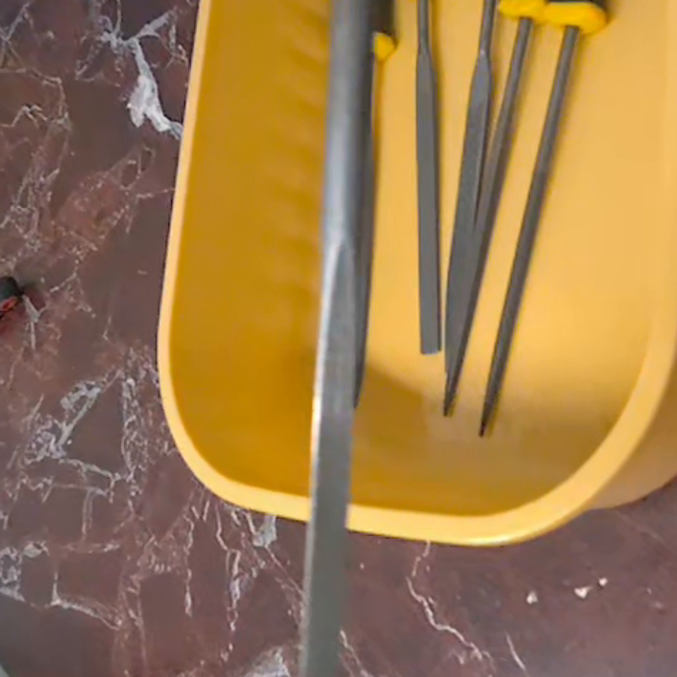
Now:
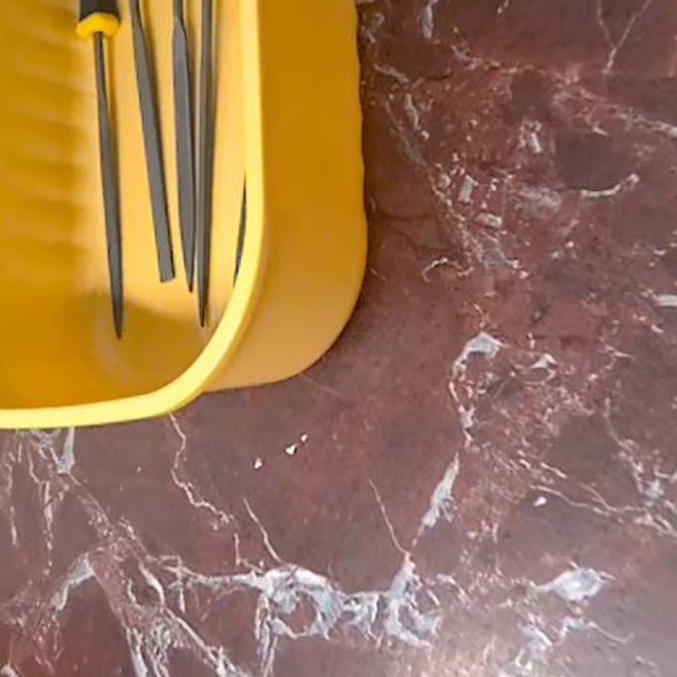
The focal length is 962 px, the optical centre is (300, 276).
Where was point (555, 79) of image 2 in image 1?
out of view
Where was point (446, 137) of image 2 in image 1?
out of view
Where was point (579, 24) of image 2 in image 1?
out of view
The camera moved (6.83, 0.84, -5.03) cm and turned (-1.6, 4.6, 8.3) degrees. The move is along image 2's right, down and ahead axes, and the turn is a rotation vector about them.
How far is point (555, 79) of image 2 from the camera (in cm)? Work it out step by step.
In image 1: out of view, so can't triangulate
Estimated depth ≈ 26.6 cm
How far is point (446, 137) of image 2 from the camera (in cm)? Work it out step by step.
In image 1: out of view, so can't triangulate
Estimated depth ≈ 28.8 cm
